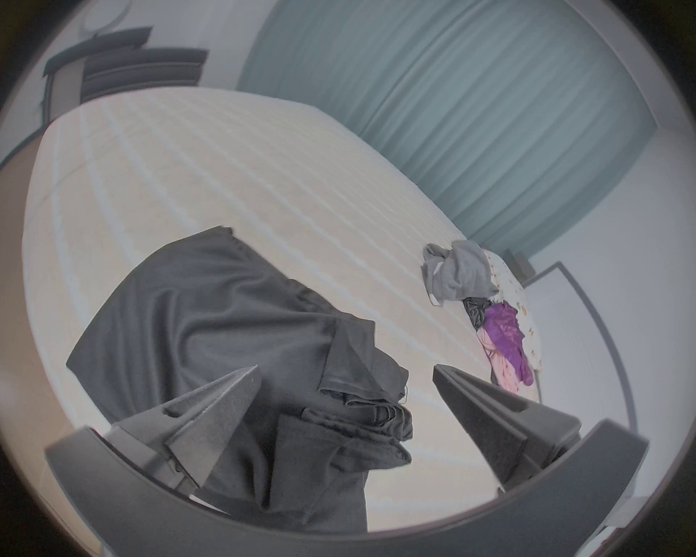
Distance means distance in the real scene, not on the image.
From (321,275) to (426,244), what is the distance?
419 millimetres

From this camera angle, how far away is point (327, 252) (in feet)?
0.939

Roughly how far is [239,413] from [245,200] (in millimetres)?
274

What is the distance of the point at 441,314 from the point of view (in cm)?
38.2

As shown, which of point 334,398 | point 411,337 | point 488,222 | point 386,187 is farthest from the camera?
point 488,222

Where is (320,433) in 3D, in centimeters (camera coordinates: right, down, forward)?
(-2.4, 13.7, 13.6)

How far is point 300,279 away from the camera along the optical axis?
0.233 meters

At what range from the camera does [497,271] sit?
88.5 cm

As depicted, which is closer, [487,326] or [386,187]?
[487,326]

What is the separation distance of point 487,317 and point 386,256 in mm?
356

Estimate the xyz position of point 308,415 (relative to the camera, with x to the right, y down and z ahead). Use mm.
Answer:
(-34, 119, 140)

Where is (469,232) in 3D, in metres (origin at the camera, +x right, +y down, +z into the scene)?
(0.999, -0.373, 1.349)

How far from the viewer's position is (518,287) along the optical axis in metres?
0.859

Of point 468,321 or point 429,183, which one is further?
point 429,183

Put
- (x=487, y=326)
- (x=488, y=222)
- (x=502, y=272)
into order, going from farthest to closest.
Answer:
(x=488, y=222), (x=502, y=272), (x=487, y=326)

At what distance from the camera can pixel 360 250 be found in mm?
336

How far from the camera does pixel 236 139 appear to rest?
32.3 centimetres

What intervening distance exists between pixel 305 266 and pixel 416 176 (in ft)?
4.665

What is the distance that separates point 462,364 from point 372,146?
61.00 inches

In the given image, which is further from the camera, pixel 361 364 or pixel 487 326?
pixel 487 326

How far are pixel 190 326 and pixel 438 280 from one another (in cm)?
41.0

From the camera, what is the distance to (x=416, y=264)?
433 millimetres

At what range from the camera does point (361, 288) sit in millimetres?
286
